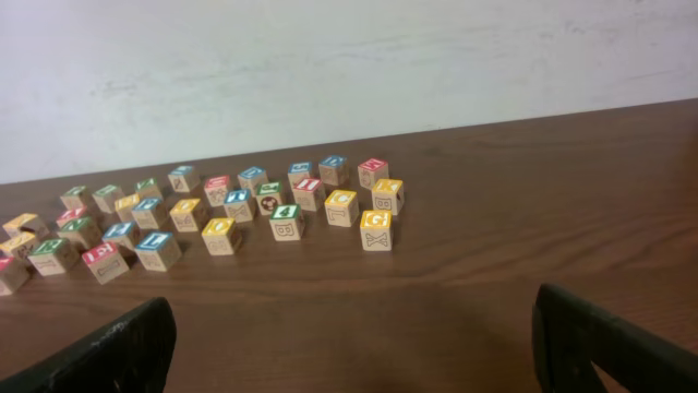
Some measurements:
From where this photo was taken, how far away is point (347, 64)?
551 mm
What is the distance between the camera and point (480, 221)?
382 mm
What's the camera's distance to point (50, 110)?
604 mm
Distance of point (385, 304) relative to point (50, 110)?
665 mm
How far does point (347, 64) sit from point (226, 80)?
197 mm
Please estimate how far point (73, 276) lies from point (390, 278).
360 mm
